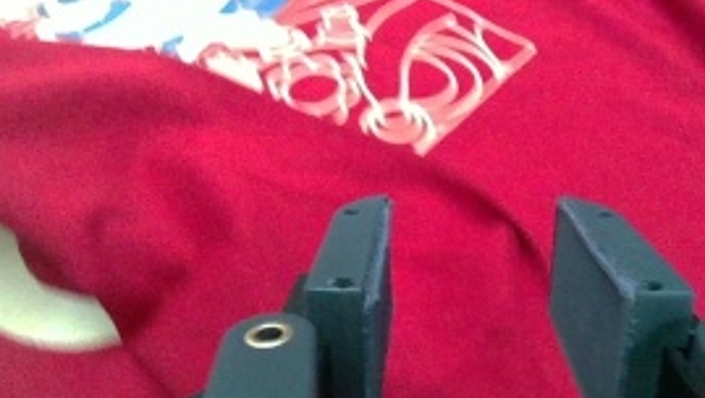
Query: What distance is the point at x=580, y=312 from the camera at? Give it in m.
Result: 0.089
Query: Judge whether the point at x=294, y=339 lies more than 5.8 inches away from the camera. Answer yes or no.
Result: no
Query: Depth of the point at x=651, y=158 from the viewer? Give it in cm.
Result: 19.8
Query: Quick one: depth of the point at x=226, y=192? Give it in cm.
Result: 19.7
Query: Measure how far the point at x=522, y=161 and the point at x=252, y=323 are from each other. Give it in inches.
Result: 5.9
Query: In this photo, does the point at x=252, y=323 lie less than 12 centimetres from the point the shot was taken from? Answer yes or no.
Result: yes
